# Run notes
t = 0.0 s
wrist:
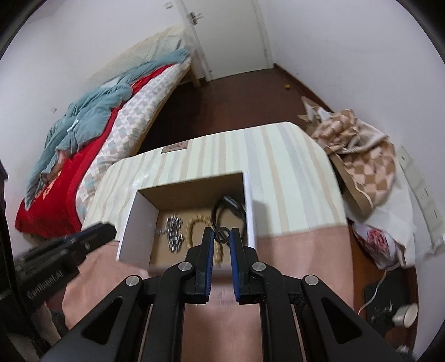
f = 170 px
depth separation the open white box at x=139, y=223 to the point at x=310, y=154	4.2 cm
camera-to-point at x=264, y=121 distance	112.6 cm
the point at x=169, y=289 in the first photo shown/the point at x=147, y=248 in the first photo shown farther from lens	the point at x=147, y=248 in the first photo shown
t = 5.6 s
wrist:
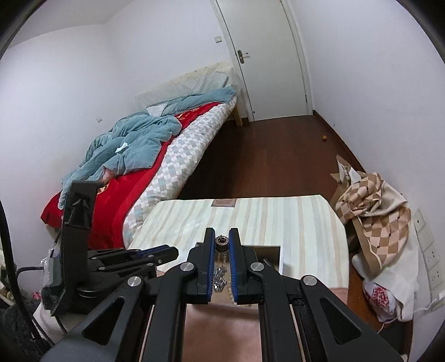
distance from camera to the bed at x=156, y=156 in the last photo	81.3 cm
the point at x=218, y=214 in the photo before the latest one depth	26.8 cm
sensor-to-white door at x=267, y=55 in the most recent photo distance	159.8 cm
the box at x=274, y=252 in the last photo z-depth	29.7 cm
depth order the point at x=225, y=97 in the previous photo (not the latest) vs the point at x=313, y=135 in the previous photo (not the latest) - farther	the point at x=225, y=97 in the previous photo (not the latest)
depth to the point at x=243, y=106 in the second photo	214.9 cm
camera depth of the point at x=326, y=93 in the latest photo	128.4 cm
